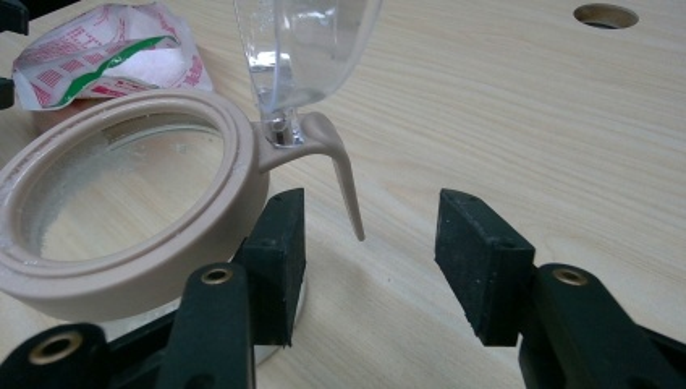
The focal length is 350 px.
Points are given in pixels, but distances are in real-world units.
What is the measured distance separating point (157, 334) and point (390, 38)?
31.5cm

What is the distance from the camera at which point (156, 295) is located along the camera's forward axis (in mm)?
87

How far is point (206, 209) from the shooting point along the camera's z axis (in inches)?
3.54

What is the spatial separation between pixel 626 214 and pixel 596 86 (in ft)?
0.381

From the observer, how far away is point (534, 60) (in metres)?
0.278

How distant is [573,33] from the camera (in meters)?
0.299

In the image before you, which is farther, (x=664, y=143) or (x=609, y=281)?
(x=664, y=143)

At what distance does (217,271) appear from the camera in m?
0.074

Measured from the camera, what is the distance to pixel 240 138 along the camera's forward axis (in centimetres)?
10.6

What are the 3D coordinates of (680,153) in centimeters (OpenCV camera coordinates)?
(19.9, -2.4, 20.6)

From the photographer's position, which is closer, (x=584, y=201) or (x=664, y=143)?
(x=584, y=201)

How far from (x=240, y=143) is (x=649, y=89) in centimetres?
28.8

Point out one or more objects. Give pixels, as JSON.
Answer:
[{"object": "glass jar", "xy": [122, 211]}]

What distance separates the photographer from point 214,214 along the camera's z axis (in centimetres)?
8.9

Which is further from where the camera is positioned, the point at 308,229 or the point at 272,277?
the point at 308,229

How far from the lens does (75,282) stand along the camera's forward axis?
8.0 centimetres

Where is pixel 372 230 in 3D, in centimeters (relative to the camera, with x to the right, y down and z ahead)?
(1.6, 2.0, 19.1)
